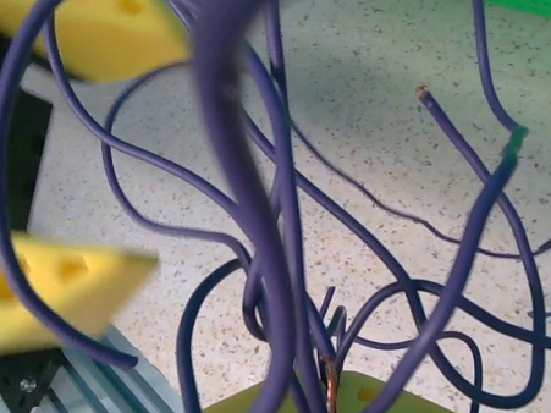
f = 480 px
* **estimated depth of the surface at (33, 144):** 6.7 inches
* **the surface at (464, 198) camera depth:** 10.6 inches
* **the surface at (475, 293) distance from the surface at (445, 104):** 4.7 inches
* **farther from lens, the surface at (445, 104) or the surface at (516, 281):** the surface at (445, 104)
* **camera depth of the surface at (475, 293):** 9.9 inches
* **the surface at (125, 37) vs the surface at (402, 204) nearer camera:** the surface at (125, 37)
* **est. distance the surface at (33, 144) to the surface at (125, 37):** 2.6 inches
